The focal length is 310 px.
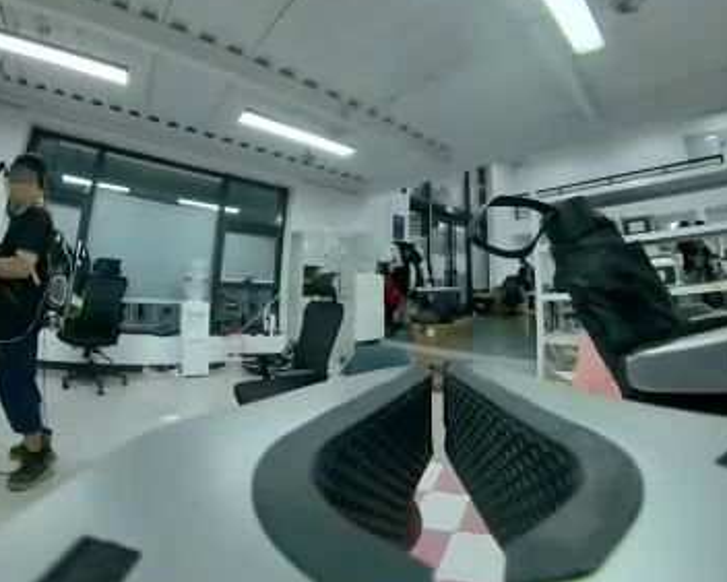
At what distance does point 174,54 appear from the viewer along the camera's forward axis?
185.4cm

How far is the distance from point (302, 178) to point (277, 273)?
1517 millimetres

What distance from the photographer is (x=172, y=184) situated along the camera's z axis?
392.2 centimetres

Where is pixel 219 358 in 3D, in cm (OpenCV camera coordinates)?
(-182.4, 88.9, 408.2)

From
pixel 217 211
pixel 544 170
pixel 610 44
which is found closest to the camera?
pixel 610 44

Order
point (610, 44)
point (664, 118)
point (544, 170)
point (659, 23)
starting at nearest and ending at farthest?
point (659, 23)
point (610, 44)
point (664, 118)
point (544, 170)

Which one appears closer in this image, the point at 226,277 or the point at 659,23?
the point at 659,23

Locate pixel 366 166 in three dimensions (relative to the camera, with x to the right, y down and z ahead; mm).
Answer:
(-3, -1924, 4637)

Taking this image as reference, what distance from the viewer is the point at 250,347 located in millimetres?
4376

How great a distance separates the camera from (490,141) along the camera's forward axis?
3.38m

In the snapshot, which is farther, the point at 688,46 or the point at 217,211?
the point at 217,211

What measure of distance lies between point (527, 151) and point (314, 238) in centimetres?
308.1

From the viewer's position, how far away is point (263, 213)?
4735mm

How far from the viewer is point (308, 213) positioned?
194.23 inches

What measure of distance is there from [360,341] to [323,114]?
3471mm

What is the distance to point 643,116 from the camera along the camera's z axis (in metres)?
1.92

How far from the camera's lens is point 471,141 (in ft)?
11.27

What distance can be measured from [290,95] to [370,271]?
3133 mm

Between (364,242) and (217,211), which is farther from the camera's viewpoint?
(364,242)

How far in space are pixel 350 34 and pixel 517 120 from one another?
209.0cm

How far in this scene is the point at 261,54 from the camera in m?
2.13

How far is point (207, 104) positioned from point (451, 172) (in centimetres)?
328.8

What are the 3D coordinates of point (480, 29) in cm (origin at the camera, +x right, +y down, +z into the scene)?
(75.4, -182.7, 158.9)
